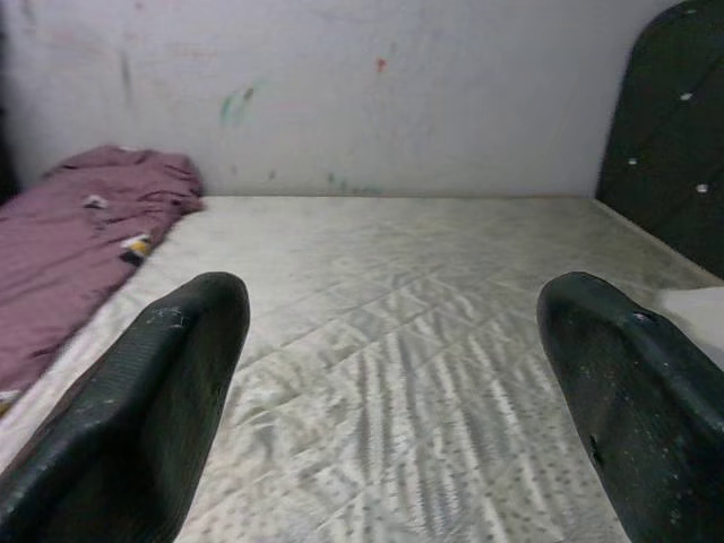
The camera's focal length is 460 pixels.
In this image, the depth of the spot at column 531, row 518 is roughly 48 cm.
The range offset of the spot at column 681, row 203 beyond the spot at column 141, row 319 is 98 cm.
The estimated distance from the spot at column 466, row 332 to the spot at column 531, row 518 is 34 cm.
